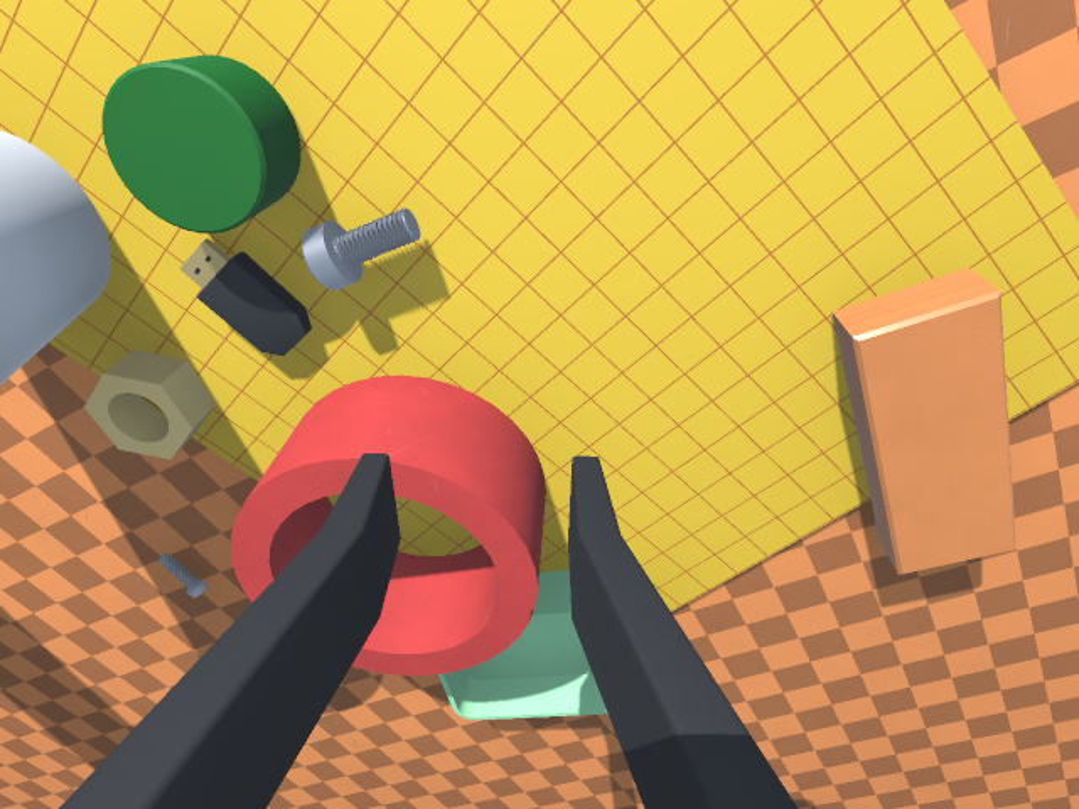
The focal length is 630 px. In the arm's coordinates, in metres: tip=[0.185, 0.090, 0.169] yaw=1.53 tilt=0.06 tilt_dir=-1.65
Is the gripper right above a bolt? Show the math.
Bolt: pixel (359, 245)
Spot straight below the gripper: (525, 298)
Error right in the image: about -0.047 m
Error up in the image: about 0.020 m
Image right, in the arm's axes = (cos(yaw), sin(yaw)) = (cos(1.53), sin(1.53)) = (0.041, 0.999)
Image up, in the arm's axes = (-sin(yaw), cos(yaw)) = (-0.999, 0.041)
Move = error right * image right + error up * image up = -0.047 * (0.041, 0.999) + 0.020 * (-0.999, 0.041) = (-0.022, -0.046) m
New position = tip + move = (0.185, 0.090) + (-0.022, -0.046) = (0.163, 0.044) m
Length of the move = sqrt((-0.022)^2 + (-0.046)^2) = 0.051 m
Lined up (within 0.02 m)? 0.051 >= 0.02, so no
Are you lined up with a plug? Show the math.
Plug: pixel (248, 299)
Spot straight below the gripper: (525, 298)
Error right in the image: about -0.087 m
Error up in the image: about -0.001 m
Image right, in the arm's axes = (cos(yaw), sin(yaw)) = (cos(1.53), sin(1.53)) = (0.041, 0.999)
Image up, in the arm's axes = (-sin(yaw), cos(yaw)) = (-0.999, 0.041)
Move = error right * image right + error up * image up = -0.087 * (0.041, 0.999) + (-0.001) * (-0.999, 0.041) = (-0.003, -0.087) m
New position = tip + move = (0.185, 0.090) + (-0.003, -0.087) = (0.182, 0.003) m
Length of the move = sqrt((-0.003)^2 + (-0.087)^2) = 0.087 m
Lined up (within 0.02 m)? 0.087 >= 0.02, so no
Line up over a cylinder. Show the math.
Cylinder: pixel (201, 140)
Spot straight below the gripper: (525, 298)
Error right in the image: about -0.079 m
Error up in the image: about 0.050 m
Image right, in the arm's axes = (cos(yaw), sin(yaw)) = (cos(1.53), sin(1.53)) = (0.041, 0.999)
Image up, in the arm's axes = (-sin(yaw), cos(yaw)) = (-0.999, 0.041)
Move = error right * image right + error up * image up = -0.079 * (0.041, 0.999) + 0.050 * (-0.999, 0.041) = (-0.053, -0.077) m
New position = tip + move = (0.185, 0.090) + (-0.053, -0.077) = (0.132, 0.013) m
Length of the move = sqrt((-0.053)^2 + (-0.077)^2) = 0.093 m
Lined up before the move (within 0.02 m)? 0.093 >= 0.02, so no
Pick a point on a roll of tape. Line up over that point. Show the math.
Roll of tape: pixel (432, 467)
Spot straight below the gripper: (525, 298)
Error right in the image: about -0.023 m
Error up in the image: about -0.034 m
Image right, in the arm's axes = (cos(yaw), sin(yaw)) = (cos(1.53), sin(1.53)) = (0.041, 0.999)
Image up, in the arm's axes = (-sin(yaw), cos(yaw)) = (-0.999, 0.041)
Move = error right * image right + error up * image up = -0.023 * (0.041, 0.999) + (-0.034) * (-0.999, 0.041) = (0.033, -0.024) m
New position = tip + move = (0.185, 0.090) + (0.033, -0.024) = (0.218, 0.066) m
Length of the move = sqrt(0.033^2 + (-0.024)^2) = 0.041 m
Lined up before the move (within 0.02 m)? 0.041 >= 0.02, so no
